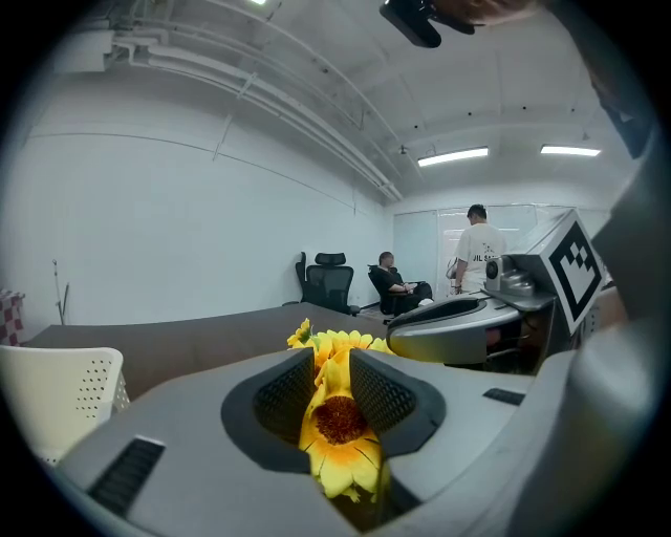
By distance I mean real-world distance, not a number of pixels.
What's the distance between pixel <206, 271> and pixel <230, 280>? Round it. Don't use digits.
Twenty-five centimetres
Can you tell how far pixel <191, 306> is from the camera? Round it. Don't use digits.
One hundred fourteen centimetres
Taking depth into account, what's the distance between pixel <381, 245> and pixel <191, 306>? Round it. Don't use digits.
Three hundred fifty-one centimetres
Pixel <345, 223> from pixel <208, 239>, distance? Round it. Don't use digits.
Two hundred centimetres
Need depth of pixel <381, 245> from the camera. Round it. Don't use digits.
Three hundred fifty-seven centimetres
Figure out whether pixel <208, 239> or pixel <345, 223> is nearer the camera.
Pixel <208, 239>
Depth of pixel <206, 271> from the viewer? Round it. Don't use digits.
One hundred twenty-three centimetres
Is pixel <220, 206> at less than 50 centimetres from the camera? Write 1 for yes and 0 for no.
0
